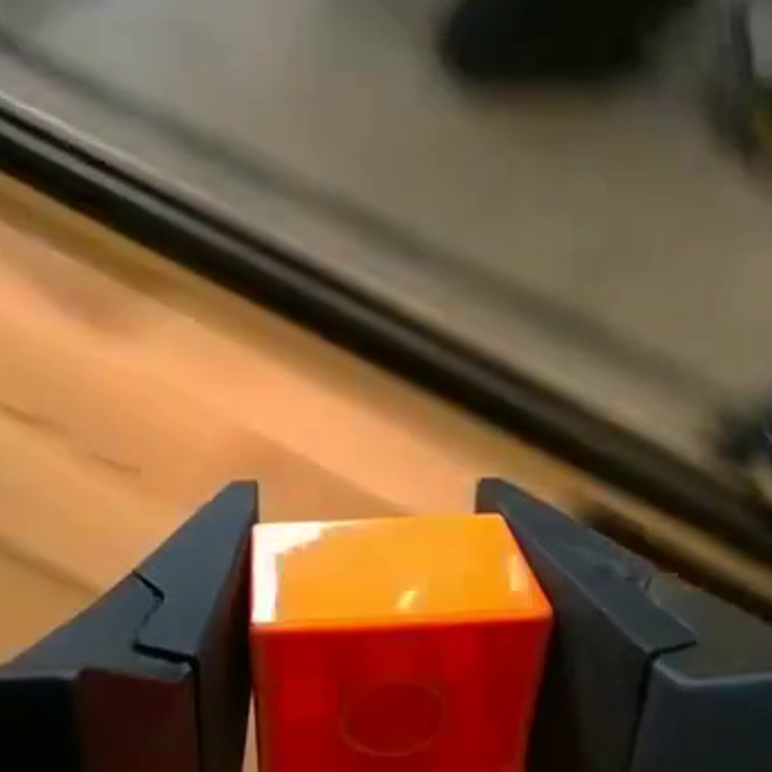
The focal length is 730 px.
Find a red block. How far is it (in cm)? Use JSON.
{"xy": [388, 638], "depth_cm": 7.2}
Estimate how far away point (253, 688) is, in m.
0.074
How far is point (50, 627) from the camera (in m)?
0.208
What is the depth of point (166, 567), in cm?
7.7
